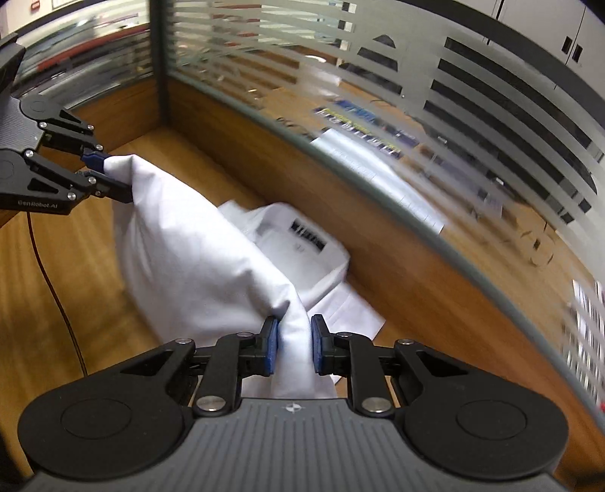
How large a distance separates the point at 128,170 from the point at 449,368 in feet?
0.771

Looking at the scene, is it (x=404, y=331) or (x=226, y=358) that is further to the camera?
(x=404, y=331)

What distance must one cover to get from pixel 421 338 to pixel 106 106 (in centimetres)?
69.1

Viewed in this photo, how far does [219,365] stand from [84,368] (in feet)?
1.104

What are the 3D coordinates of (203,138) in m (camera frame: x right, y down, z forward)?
(-0.177, -0.225, 0.477)

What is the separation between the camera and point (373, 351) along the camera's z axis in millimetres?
82

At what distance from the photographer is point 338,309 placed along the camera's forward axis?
34.3 cm

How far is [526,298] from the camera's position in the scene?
0.217m

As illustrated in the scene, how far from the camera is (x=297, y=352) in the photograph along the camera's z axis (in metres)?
0.120

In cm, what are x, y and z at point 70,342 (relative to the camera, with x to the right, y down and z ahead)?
(-31.1, 12.1, 27.0)

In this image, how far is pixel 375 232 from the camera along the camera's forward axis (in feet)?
1.016

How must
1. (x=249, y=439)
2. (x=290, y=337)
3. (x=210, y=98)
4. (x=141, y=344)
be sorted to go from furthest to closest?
(x=210, y=98)
(x=141, y=344)
(x=290, y=337)
(x=249, y=439)

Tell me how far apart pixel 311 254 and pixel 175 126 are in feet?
1.445

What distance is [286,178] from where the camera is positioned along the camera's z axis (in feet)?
1.226

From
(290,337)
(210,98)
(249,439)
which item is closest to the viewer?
(249,439)

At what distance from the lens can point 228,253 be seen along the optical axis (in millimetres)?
146

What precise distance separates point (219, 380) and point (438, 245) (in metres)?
0.262

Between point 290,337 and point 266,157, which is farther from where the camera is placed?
point 266,157

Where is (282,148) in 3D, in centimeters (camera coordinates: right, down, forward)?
(-1.7, -14.1, 34.7)

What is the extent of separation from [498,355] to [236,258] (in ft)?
1.049

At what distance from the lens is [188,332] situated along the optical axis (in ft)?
0.552

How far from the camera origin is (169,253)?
6.17 inches

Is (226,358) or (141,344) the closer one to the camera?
(226,358)
